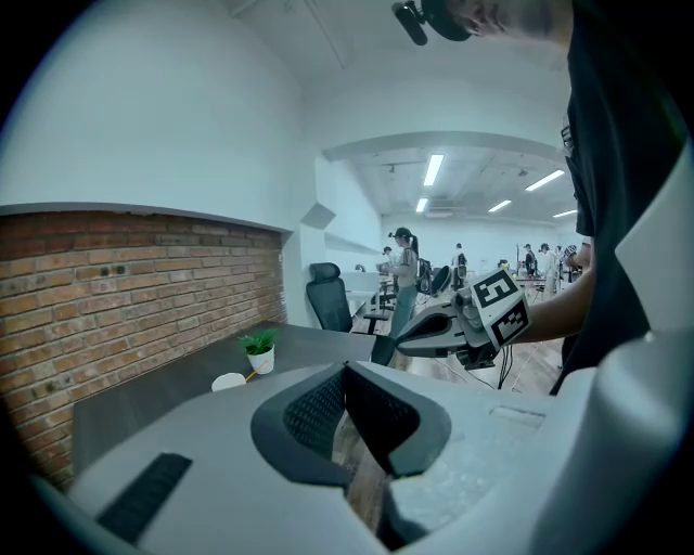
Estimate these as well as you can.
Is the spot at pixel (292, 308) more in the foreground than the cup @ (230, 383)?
No
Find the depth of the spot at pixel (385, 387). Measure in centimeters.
6.9 cm
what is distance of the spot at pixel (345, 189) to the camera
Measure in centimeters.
244.3 cm
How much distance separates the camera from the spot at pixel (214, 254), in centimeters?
75.8 cm
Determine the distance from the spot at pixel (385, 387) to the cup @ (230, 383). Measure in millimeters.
547 mm
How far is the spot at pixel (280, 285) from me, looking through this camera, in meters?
1.295 m
